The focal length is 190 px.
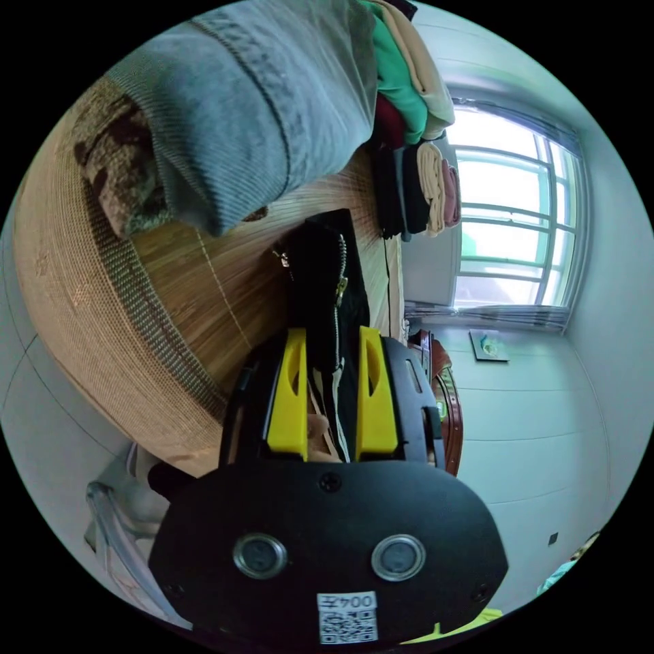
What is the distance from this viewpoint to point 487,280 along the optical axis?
212.1cm

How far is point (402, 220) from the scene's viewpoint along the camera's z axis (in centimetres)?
55.9

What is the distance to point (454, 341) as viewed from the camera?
237.3cm

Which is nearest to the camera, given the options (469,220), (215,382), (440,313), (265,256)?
(215,382)

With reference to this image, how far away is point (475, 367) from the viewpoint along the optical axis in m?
1.949

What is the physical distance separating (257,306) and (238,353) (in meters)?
0.039

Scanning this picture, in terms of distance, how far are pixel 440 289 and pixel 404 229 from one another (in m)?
2.233

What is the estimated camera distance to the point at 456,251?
200.1cm

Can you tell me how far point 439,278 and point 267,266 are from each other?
272.3 cm

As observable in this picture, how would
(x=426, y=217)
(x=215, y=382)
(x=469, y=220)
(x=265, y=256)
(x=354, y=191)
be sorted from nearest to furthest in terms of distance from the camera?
(x=215, y=382), (x=265, y=256), (x=354, y=191), (x=426, y=217), (x=469, y=220)

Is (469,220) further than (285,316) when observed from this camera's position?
Yes

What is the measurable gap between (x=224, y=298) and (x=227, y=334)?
0.078ft

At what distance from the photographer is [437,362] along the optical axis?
2106mm

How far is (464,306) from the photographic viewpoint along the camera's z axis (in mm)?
2431

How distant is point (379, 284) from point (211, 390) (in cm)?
65.0

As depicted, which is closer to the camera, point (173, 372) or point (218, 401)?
point (173, 372)

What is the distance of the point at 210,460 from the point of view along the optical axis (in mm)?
100

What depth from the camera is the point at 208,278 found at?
99 millimetres

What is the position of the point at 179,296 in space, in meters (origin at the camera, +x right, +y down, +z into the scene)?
(-0.081, -0.020, 0.082)

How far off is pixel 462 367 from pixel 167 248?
8.569ft

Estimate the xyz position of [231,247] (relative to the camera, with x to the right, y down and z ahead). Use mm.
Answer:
(-67, -57, 111)

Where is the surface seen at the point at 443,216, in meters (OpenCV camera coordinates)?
(0.367, -0.381, 0.493)

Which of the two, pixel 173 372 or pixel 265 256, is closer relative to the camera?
pixel 173 372
